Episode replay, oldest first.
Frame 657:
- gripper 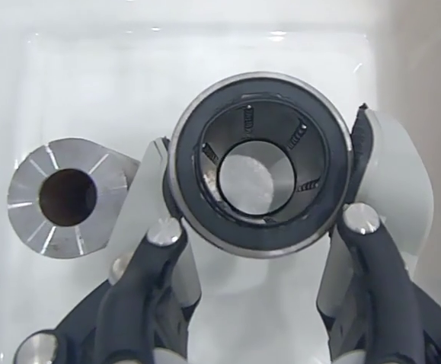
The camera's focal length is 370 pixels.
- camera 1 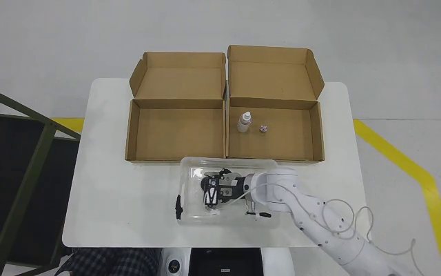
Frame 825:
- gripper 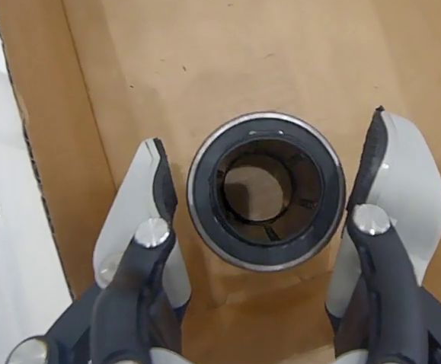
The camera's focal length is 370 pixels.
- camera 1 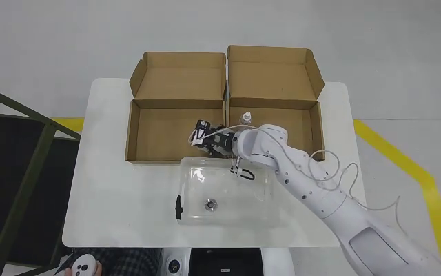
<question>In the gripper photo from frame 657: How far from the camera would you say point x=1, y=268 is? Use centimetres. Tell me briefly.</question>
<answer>17.1 centimeters, roughly.</answer>
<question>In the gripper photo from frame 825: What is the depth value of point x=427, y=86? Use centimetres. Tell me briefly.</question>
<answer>That's 17.5 centimeters.</answer>
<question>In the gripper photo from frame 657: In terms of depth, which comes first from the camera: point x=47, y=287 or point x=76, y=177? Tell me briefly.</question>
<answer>That would be point x=76, y=177.</answer>
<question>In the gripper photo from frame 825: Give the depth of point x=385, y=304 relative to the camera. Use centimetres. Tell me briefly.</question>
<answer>About 6.9 centimeters from the camera.</answer>
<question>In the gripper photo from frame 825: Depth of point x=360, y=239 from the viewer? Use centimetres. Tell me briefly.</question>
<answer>The camera is 8.2 centimeters from point x=360, y=239.</answer>
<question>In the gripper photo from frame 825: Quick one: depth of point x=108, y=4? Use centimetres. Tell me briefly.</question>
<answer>About 18.8 centimeters.</answer>
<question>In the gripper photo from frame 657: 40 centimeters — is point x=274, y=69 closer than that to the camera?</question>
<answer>Yes.</answer>
